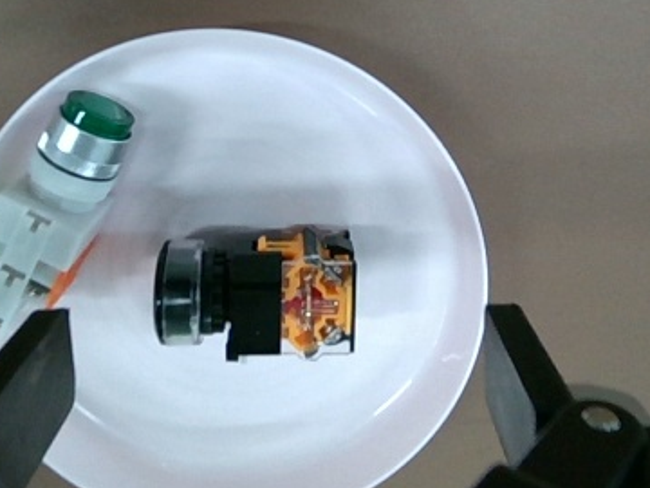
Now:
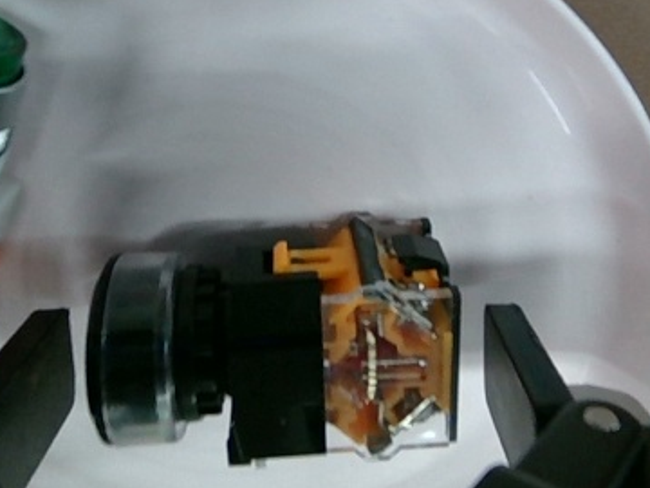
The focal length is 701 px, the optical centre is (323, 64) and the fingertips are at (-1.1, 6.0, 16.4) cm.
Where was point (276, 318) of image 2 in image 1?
[257, 275]
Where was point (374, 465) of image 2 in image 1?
[307, 364]
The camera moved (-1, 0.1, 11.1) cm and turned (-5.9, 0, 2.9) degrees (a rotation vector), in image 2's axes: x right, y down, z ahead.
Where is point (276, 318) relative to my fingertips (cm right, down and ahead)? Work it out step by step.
In image 1: (257, 275)
Lens distortion: small
Corrected for the turn = (257, 275) rotated by (5.9, 0, -2.9) degrees = (267, 201)
Parallax in y = 201 − 318 = -117 px
Pixels from centre = 201 − 64 = 137 px
Depth = (focal length × move down − pixels from centre × move ahead) / parallax = (701 × 0.1 − 137 × 11.1) / (-117) = (70.1 − 1520.7) / (-117) = -1450.6 / (-117) = 12.4 cm
Right of the camera = (x − centre x) × depth / focal length = (276 − 323) × 12.4 / 701 = -0.8 cm
Down from the camera = (y − centre y) × depth / focal length = (318 − 64) × 12.4 / 701 = 4.5 cm
Offset = (right, down, depth) − fingertips = (-0.8, 4.5, 12.4) − (-1.1, 6.0, 16.4) = (0.3, -1.5, -4.0) cm
Between the fingers? no
